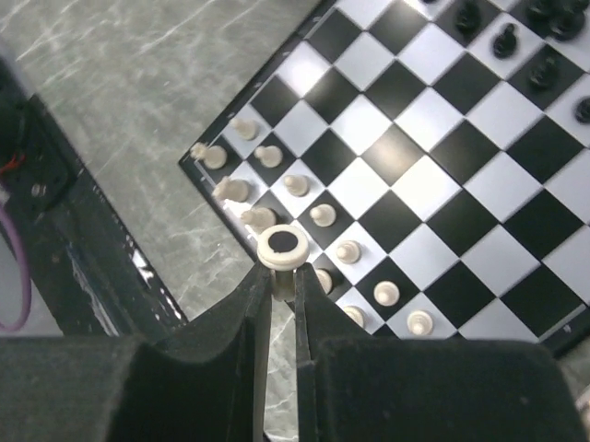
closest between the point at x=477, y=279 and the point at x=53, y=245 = point at x=477, y=279
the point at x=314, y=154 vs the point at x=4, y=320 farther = point at x=4, y=320
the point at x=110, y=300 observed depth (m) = 0.369
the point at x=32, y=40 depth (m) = 0.436
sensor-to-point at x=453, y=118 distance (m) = 0.256
